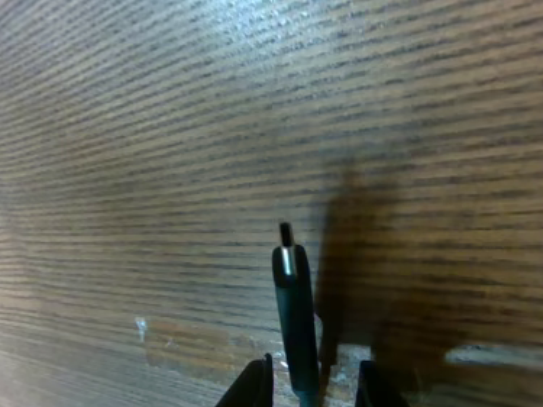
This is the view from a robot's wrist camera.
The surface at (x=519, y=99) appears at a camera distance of 7cm.
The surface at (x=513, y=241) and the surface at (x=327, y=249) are 4cm apart.
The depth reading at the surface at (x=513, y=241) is 7cm.
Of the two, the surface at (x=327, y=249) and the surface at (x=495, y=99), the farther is the surface at (x=327, y=249).
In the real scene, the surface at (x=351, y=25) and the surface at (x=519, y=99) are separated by 3cm, point to point.
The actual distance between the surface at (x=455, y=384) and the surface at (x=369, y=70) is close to 6cm.
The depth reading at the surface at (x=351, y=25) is 8cm.
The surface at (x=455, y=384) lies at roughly 9cm from the camera.
